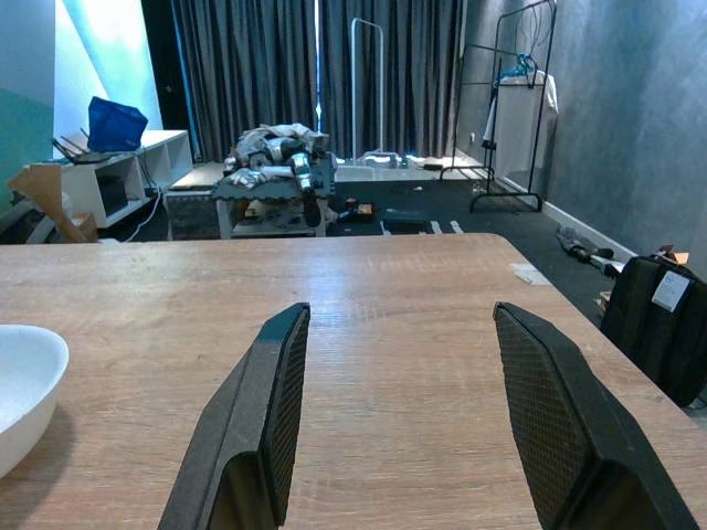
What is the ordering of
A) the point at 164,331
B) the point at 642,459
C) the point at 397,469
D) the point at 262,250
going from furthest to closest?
the point at 262,250, the point at 164,331, the point at 397,469, the point at 642,459

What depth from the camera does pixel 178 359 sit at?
35.1 cm

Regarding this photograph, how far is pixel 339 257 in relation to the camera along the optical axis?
543 mm

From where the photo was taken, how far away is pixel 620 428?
6.9cm

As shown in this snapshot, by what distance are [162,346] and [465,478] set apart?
258 mm

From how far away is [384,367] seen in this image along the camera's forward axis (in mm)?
338

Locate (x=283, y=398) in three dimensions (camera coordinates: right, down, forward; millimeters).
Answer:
(-12, 23, 74)

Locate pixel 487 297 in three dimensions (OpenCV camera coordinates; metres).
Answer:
(0.132, 0.038, 0.445)

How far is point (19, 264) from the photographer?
1.779 feet

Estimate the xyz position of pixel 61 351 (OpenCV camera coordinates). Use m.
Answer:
(-0.180, 0.057, 0.275)

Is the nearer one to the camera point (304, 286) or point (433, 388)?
point (433, 388)

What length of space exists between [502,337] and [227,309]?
0.36 meters

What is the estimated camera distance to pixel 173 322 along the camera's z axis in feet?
1.33

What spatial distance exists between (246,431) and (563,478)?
0.167 feet

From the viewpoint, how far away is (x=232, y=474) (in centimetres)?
6.6

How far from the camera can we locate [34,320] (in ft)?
1.36

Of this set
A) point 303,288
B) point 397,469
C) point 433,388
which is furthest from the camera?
point 303,288

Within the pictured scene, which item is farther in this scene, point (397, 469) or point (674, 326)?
point (674, 326)

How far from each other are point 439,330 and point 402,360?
0.06m

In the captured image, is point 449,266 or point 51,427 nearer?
point 51,427

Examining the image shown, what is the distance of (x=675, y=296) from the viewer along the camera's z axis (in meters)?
1.16

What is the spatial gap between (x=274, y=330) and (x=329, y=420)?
0.21 m
